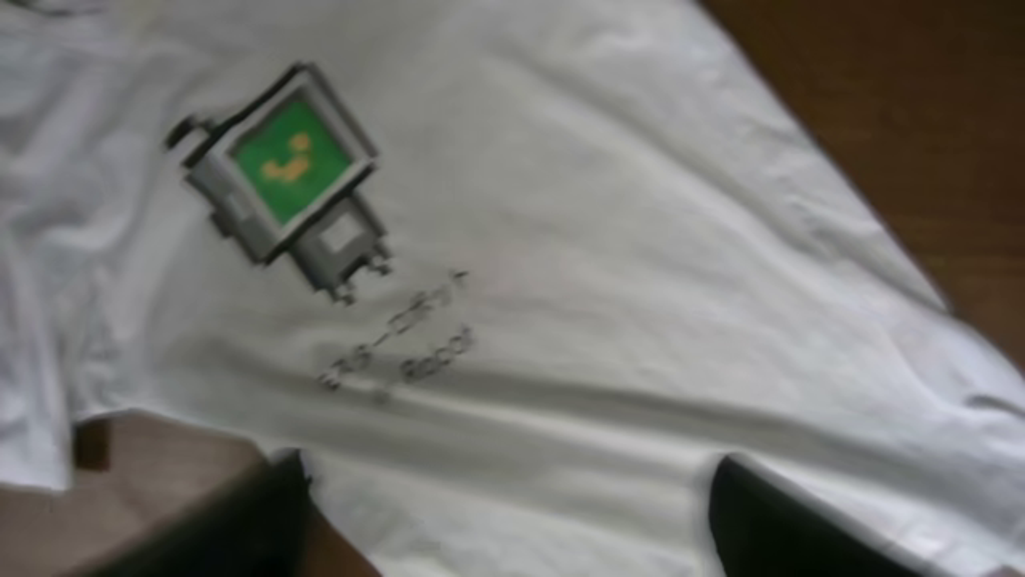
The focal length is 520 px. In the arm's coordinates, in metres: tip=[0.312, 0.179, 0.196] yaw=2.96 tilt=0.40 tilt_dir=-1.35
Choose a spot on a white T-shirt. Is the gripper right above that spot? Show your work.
White T-shirt: pixel (652, 306)
Where the gripper would land: (569, 326)
Error right in the picture ≈ 0.046 m
Error up in the picture ≈ 0.012 m
Picture right, in the arm's axes = (cos(yaw), sin(yaw)) = (cos(2.96), sin(2.96)) = (-0.984, 0.181)
Picture up, in the arm's axes = (-sin(yaw), cos(yaw)) = (-0.181, -0.984)
Move = error right · picture right + error up · picture up = 0.046 · (-0.984, 0.181) + 0.012 · (-0.181, -0.984) = (-0.047, -0.003) m
Goal = tip + move = (0.312, 0.179) + (-0.047, -0.003) = (0.265, 0.176) m
Length of the move = √((-0.047)² + (-0.003)²) = 0.047 m
Lined up (within 0.02 m)? 0.047 ≥ 0.02, so no
